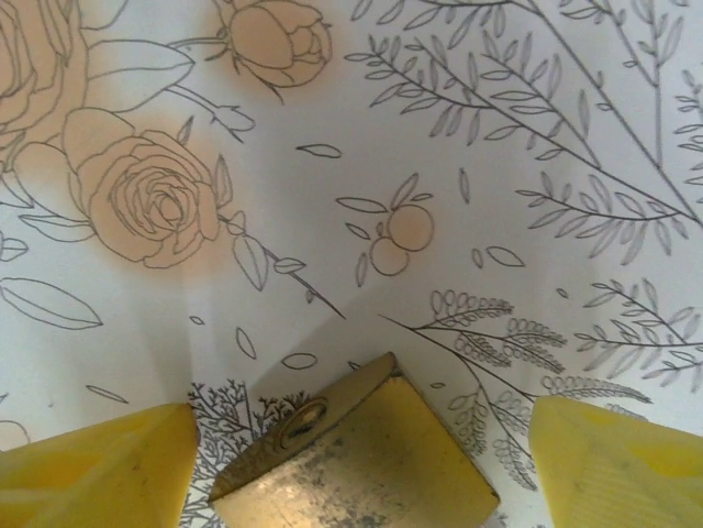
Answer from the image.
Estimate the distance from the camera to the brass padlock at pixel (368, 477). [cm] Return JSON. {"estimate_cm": 7.9}
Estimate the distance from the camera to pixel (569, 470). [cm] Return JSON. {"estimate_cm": 7.6}
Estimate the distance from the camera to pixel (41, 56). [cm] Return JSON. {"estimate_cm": 7.8}
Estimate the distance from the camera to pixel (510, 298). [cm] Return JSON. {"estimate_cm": 9.5}
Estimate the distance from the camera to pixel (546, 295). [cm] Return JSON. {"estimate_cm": 9.5}
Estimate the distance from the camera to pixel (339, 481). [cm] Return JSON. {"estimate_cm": 7.8}
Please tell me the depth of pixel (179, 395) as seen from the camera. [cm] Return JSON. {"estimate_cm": 9.3}
